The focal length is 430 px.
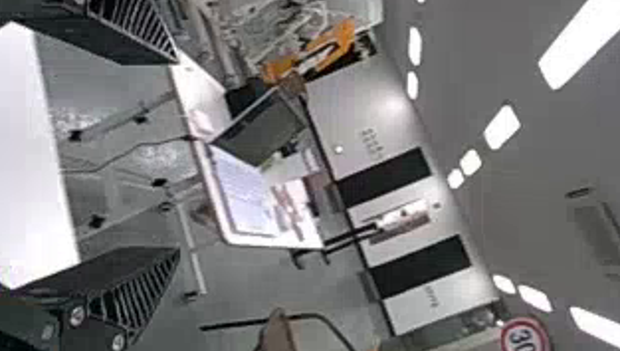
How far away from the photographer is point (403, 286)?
8.898 meters

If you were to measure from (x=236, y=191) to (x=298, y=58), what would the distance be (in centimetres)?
541.9

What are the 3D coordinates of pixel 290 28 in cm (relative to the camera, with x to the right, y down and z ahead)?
(-24.1, -180.5, 520.7)

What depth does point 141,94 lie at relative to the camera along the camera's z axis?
2.593m

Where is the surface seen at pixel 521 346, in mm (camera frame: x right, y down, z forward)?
(2067, 1660, 4184)

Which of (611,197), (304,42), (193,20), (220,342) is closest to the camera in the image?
(220,342)

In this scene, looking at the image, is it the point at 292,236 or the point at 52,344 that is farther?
the point at 292,236

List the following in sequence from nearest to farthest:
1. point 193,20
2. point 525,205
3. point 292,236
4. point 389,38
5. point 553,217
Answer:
point 292,236 < point 193,20 < point 553,217 < point 525,205 < point 389,38

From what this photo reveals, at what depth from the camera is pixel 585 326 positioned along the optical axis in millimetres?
4906

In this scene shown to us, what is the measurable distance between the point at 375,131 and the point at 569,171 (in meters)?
4.756

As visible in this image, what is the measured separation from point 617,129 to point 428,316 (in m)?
6.782

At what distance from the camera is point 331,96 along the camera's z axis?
8312 mm

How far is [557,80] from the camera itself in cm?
323.7

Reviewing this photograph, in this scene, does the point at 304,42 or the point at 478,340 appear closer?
the point at 304,42

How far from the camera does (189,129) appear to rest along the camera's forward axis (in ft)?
3.468

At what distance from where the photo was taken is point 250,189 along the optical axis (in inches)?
51.77

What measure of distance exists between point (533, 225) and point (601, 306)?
4.014ft

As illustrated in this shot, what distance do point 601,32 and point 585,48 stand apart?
0.217 metres

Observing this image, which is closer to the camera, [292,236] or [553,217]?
[292,236]

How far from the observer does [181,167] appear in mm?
2791

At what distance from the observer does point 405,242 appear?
28.857 feet

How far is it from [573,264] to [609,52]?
2.818m

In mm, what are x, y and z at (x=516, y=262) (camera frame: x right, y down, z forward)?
(3310, 1399, 6846)
